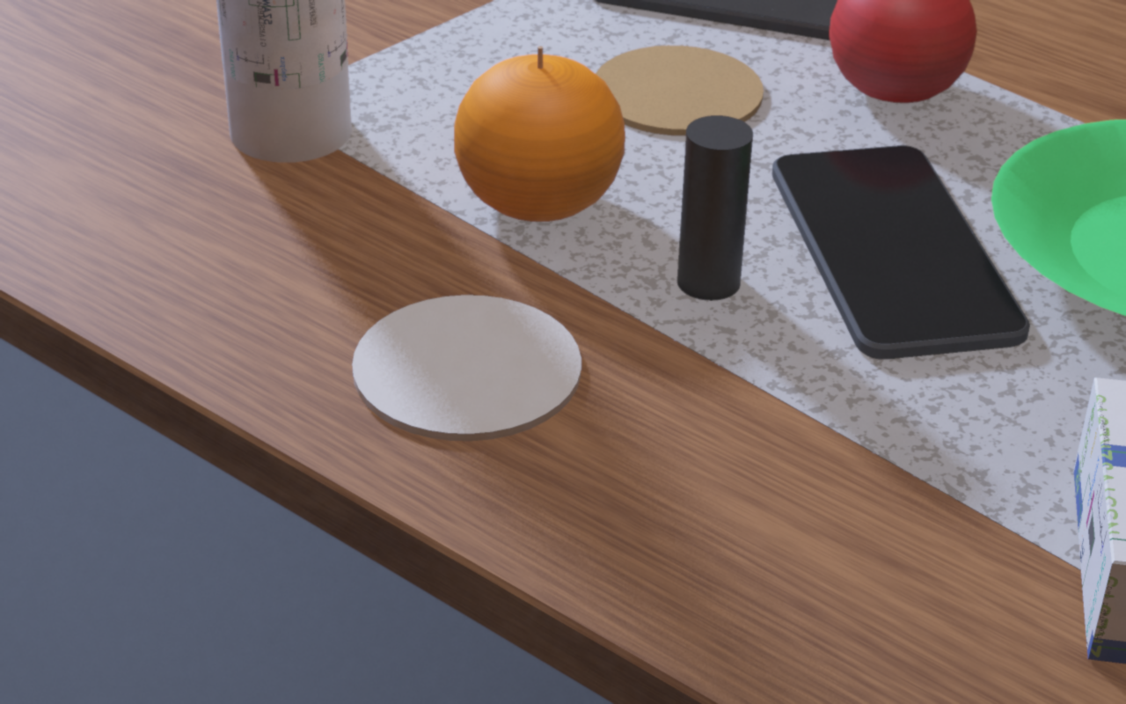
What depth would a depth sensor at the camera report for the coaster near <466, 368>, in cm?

82 cm

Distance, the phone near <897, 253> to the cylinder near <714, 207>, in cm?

10 cm

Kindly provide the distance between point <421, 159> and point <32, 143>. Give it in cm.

19 cm

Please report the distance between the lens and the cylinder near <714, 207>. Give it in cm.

84 cm

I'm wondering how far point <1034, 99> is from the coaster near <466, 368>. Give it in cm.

37 cm

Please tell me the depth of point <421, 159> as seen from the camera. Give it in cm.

96 cm

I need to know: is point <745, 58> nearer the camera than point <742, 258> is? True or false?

false

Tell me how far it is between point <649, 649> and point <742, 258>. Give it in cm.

25 cm

